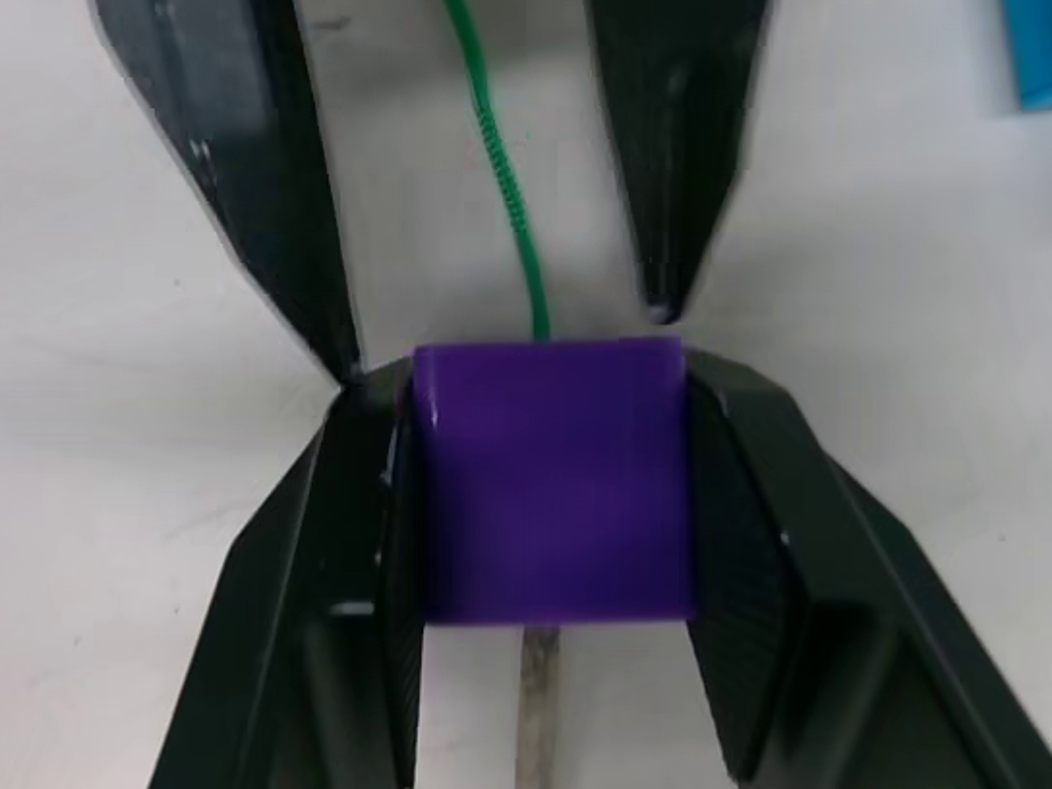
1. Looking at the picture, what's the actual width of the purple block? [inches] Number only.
1
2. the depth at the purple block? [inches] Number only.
3
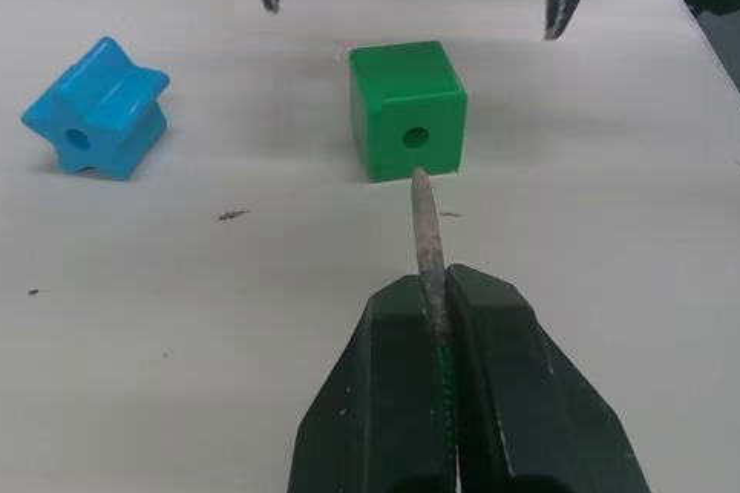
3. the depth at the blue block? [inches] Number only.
6
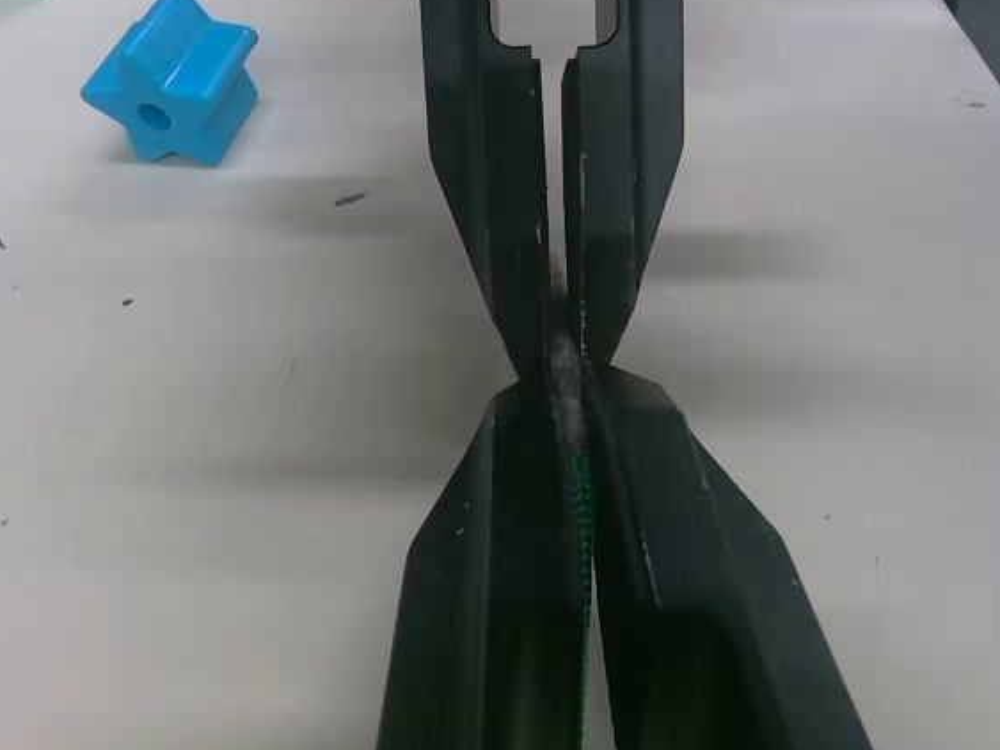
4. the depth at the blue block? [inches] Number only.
6
